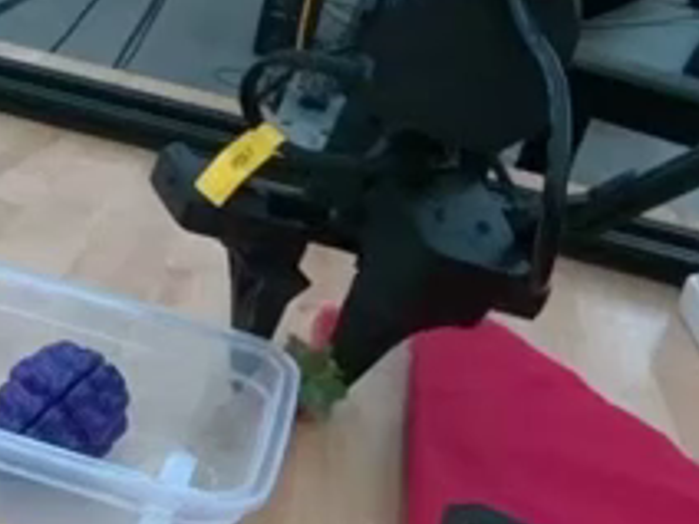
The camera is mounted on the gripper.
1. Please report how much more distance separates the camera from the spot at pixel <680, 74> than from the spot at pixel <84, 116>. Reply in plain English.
The depth gap between the spot at pixel <84, 116> and the farther spot at pixel <680, 74> is 37 centimetres.
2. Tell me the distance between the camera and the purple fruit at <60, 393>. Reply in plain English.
The distance between the camera and the purple fruit at <60, 393> comes out to 38 centimetres.
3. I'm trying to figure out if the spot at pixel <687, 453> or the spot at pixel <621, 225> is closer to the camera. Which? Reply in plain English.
Of the spot at pixel <687, 453> and the spot at pixel <621, 225>, the lower depth value goes to the spot at pixel <687, 453>.
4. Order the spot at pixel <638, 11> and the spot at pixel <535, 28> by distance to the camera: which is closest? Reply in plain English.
When the spot at pixel <638, 11> and the spot at pixel <535, 28> are compared by distance to the camera, the closer is the spot at pixel <535, 28>.
